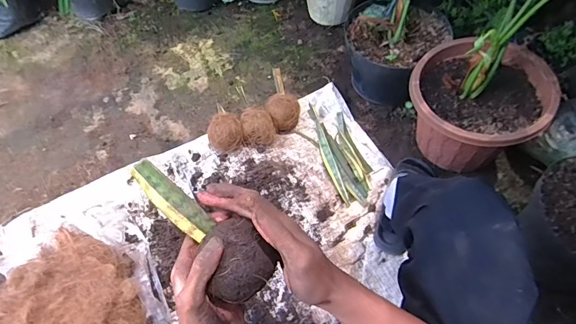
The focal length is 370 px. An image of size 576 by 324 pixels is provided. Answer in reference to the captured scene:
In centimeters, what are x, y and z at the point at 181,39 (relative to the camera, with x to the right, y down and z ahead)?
(-37.0, -42.3, 126.5)

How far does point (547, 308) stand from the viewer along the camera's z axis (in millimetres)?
808

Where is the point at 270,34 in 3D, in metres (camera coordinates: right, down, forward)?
(-0.063, -0.441, 1.283)

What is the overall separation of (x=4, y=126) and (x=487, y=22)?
59.87 inches

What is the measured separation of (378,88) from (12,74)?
3.751 feet

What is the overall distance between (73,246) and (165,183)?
0.59 m

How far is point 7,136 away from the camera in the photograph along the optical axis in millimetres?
1043

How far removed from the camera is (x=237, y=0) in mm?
1366

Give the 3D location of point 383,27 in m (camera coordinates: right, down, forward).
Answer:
(0.244, -0.347, 0.964)

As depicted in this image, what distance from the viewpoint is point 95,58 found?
120.6cm

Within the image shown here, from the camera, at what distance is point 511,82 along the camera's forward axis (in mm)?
877

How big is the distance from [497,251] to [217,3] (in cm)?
126.2

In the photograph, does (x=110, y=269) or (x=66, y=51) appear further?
(x=66, y=51)

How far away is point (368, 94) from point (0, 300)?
1.02 m

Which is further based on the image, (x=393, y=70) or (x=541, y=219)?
(x=393, y=70)

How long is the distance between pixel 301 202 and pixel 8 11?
1145 mm

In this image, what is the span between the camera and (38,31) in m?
1.26

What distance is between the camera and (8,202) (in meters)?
0.92

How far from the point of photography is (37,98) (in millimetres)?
1110

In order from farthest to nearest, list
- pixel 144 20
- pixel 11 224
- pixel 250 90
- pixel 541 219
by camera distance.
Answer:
pixel 144 20
pixel 250 90
pixel 11 224
pixel 541 219

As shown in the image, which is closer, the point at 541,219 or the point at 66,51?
the point at 541,219

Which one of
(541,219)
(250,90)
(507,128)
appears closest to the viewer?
(541,219)

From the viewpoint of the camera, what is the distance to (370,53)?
0.97 metres
